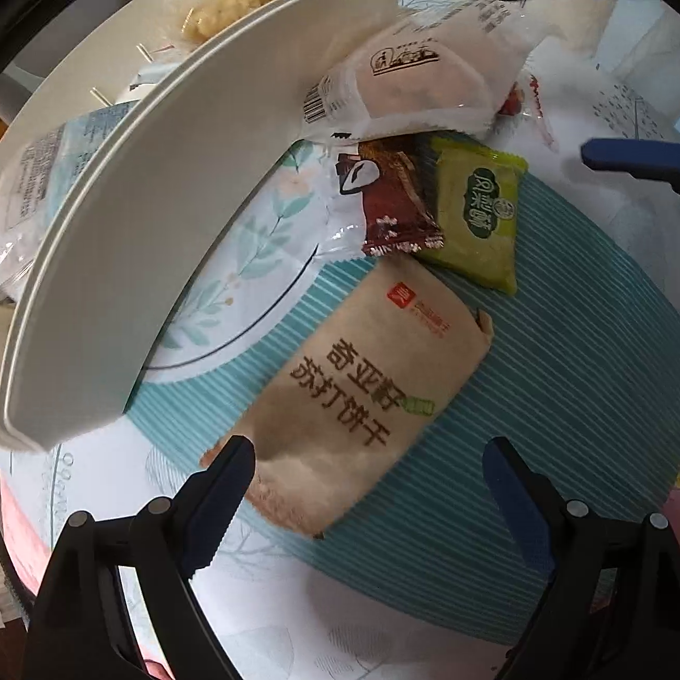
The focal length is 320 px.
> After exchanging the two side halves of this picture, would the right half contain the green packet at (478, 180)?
No.
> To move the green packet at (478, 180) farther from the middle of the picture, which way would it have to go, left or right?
Right.
